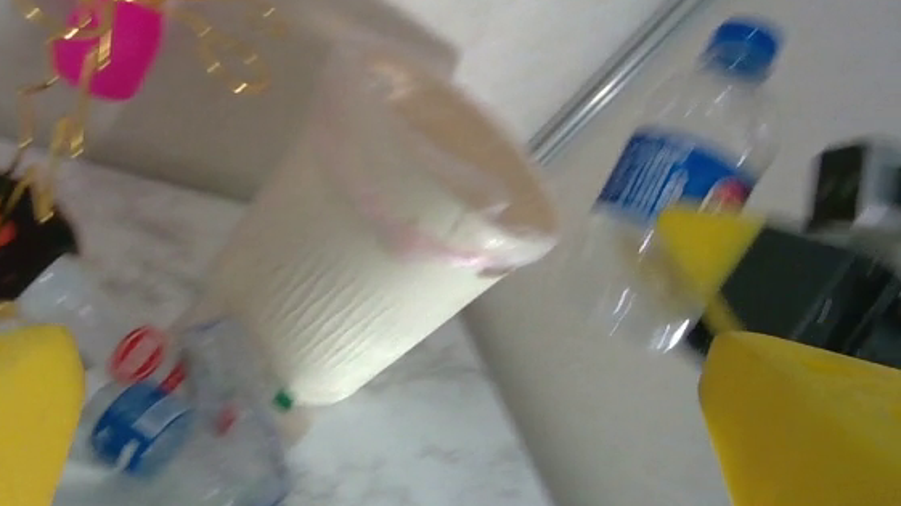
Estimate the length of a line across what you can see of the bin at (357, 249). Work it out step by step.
Actual span ≈ 23.1 cm
Edges: (264, 184), (479, 295)
Span in the image = √((479 - 264)² + (295 - 184)²) = 242 px
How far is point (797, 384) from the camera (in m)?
0.08
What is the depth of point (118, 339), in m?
0.50
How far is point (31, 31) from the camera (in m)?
0.60
